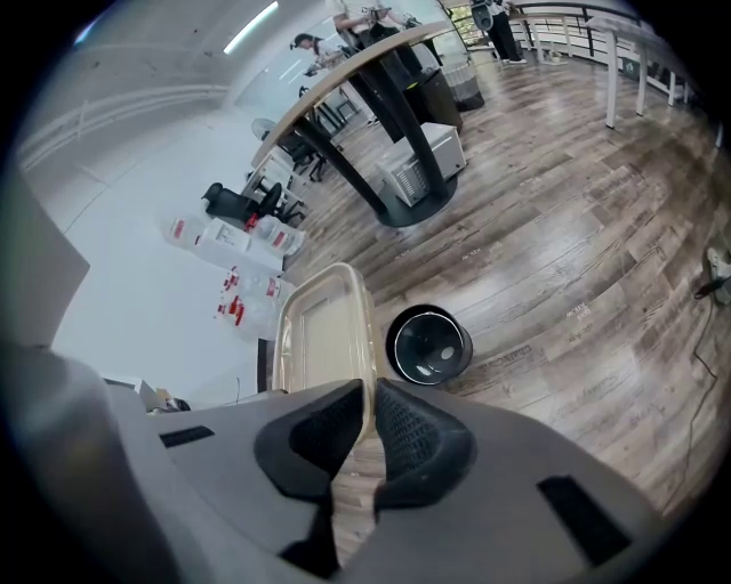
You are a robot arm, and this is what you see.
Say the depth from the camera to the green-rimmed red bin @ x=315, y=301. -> I don't see any green-rimmed red bin in this image.
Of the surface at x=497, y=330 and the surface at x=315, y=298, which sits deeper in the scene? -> The surface at x=497, y=330
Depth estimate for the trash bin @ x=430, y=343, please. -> Approx. 64.9 centimetres
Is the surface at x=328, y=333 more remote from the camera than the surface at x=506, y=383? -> No
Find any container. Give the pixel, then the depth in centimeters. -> x=324, y=332, 16.3 centimetres
